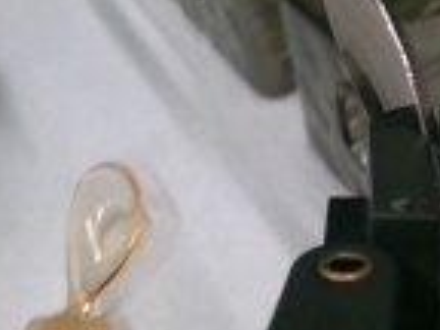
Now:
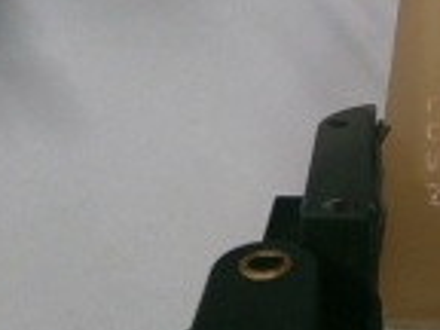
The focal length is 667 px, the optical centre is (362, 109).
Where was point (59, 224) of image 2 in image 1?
out of view
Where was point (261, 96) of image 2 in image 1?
out of view
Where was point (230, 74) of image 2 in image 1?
out of view
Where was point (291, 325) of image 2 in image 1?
on the gripper
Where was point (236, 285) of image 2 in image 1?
on the gripper
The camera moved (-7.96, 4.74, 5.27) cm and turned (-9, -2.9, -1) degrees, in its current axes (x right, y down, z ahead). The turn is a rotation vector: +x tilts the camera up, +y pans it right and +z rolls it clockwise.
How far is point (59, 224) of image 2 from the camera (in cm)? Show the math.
In image 1: out of view, so can't triangulate
Estimated depth ≈ 15.4 cm
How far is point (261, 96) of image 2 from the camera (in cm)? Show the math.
In image 1: out of view, so can't triangulate
Estimated depth ≈ 16.7 cm
